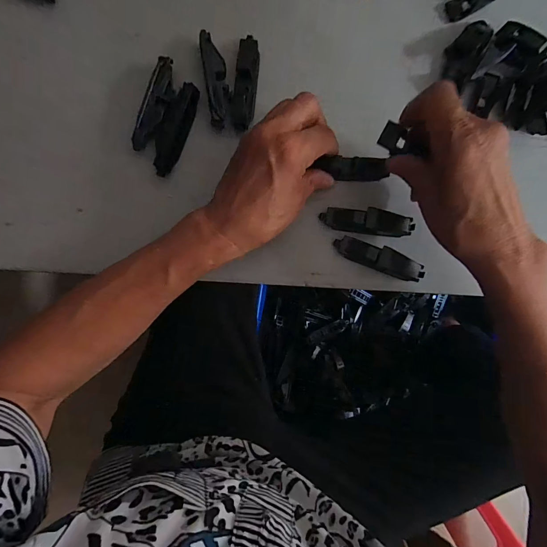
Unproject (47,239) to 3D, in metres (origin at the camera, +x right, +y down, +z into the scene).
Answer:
(-0.205, -0.029, 0.320)

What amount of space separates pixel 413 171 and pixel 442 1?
188 mm

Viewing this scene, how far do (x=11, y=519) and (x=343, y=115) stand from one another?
1.232ft

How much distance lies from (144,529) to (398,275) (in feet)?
0.86

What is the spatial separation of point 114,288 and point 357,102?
266 millimetres

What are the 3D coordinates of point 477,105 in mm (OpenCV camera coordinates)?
(185, -150, 304)

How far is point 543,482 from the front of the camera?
8.90 inches

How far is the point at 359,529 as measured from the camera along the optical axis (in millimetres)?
248

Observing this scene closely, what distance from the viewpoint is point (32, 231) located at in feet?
1.05

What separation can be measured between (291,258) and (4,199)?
0.862 ft

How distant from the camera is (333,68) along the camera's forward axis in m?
0.32

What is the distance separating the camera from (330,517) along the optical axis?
266 millimetres

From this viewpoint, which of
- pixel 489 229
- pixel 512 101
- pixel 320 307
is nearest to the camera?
pixel 489 229

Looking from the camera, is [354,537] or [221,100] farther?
[221,100]

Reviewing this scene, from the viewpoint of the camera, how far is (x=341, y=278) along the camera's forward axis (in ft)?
0.99

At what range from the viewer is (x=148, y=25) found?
32.1 cm

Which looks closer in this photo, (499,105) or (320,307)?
(499,105)

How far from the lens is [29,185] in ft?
1.04

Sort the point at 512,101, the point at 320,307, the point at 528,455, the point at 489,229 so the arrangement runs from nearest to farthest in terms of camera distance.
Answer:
the point at 489,229 < the point at 528,455 < the point at 512,101 < the point at 320,307

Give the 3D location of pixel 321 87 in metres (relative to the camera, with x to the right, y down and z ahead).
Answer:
(0.046, -0.171, 0.321)

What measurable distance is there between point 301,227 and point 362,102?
0.424 feet

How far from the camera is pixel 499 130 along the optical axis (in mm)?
206
